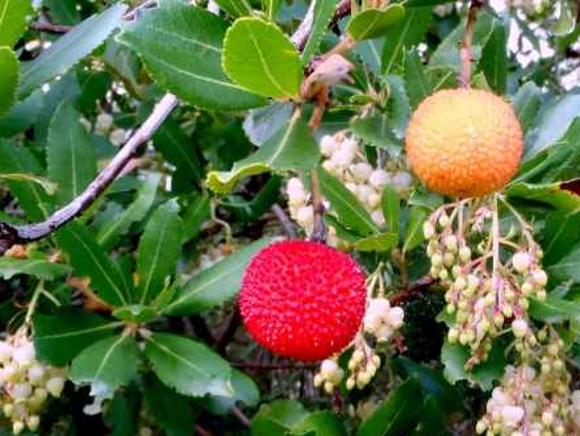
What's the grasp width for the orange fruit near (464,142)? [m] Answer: Around 0.020 meters across.
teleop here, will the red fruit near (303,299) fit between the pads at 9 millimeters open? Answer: No
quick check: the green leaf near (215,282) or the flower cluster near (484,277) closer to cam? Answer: the flower cluster
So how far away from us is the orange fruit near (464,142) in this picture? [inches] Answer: It's roughly 8.3 inches from the lens.
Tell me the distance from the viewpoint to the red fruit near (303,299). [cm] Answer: Maybe 22.2 centimeters.
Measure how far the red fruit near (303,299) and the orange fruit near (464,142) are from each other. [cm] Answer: My estimate is 4.2 centimeters.
